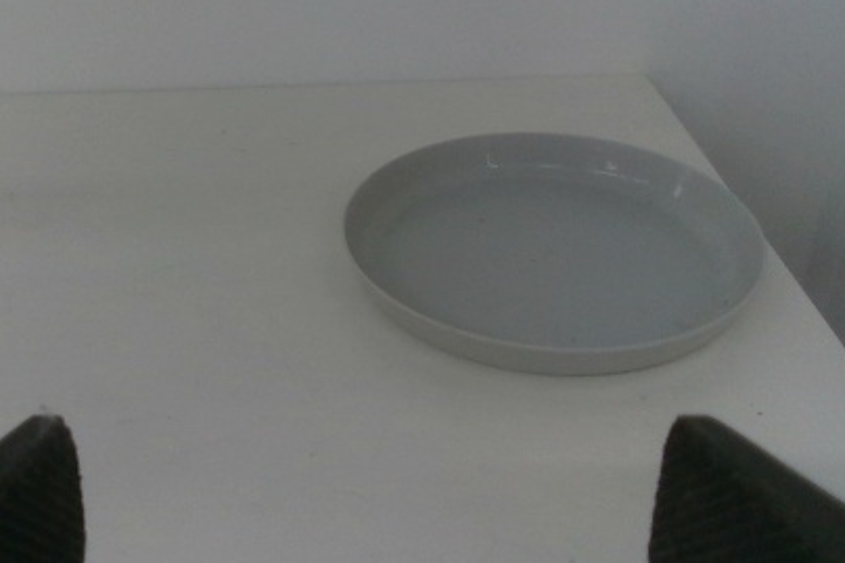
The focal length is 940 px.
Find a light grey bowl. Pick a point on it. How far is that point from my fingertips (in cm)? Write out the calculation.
Where the fingertips would meet: at (371, 487), depth ≈ 11.9 cm
Light grey bowl: at (557, 254), depth ≈ 43.8 cm
Forward = object depth - fingertip depth = 43.8 - 11.9 = 31.9 cm
Right of the fingertips ≈ 10.4 cm
Down from the fingertips ≈ -2.3 cm
Distance = √(forward² + right² + down²) = √(31.9² + 10.4² + (-2.3)²) = 33.6 cm
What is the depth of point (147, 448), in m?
0.346
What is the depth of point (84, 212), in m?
0.492
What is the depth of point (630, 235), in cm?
45.0
